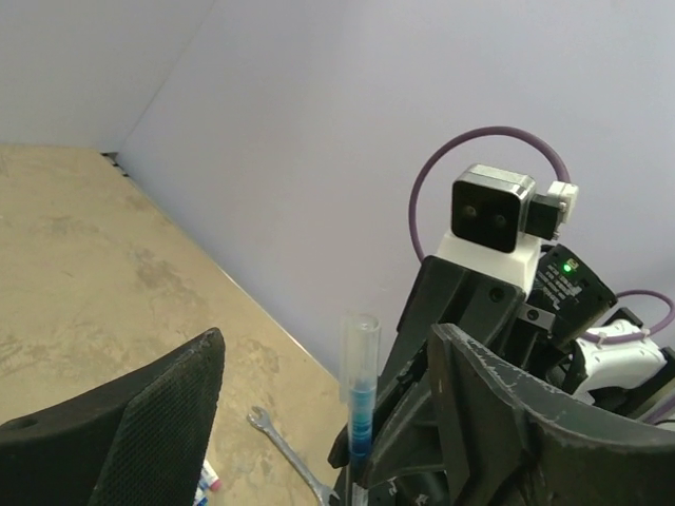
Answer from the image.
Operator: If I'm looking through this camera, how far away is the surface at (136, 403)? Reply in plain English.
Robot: Roughly 8.8 centimetres.
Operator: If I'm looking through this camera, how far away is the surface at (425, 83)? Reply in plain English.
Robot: Roughly 74.7 centimetres.
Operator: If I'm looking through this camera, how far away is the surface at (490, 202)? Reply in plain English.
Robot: Roughly 24.6 centimetres.
